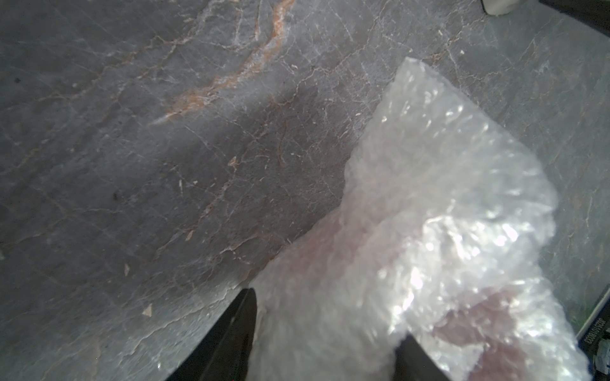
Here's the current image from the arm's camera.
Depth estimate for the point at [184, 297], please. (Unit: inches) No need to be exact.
Looks like 5 in.
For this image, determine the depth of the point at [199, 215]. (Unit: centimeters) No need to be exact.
It's roughly 12 cm from the lens.
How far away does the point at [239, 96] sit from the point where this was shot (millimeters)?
Depth: 131 mm.
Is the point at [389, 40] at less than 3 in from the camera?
no
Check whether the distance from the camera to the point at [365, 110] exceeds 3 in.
yes
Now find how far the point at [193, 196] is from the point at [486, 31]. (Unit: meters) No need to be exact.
I'd say 0.30 m.
